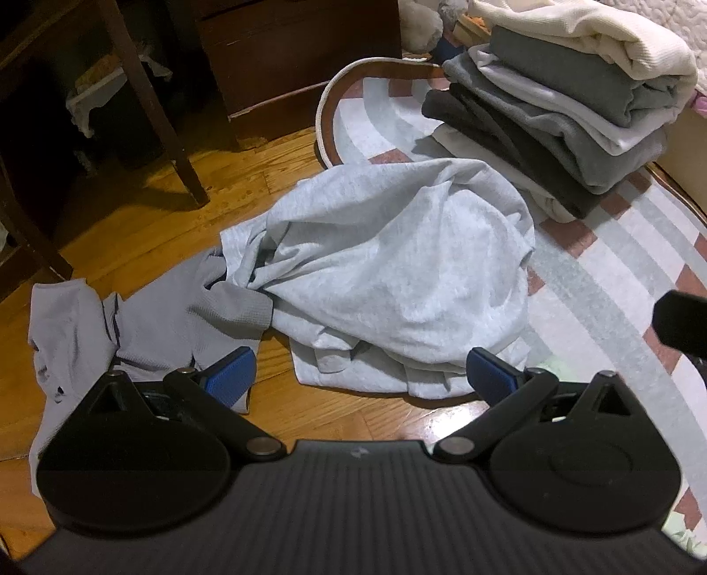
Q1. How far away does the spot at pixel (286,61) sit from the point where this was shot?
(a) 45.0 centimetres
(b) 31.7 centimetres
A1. a

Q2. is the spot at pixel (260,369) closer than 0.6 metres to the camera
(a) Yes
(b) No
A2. a

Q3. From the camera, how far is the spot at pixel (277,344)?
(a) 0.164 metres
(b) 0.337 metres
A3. b

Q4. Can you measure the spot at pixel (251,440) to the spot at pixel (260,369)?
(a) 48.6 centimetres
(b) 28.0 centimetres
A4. b

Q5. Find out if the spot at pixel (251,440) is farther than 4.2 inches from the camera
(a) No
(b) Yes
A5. a

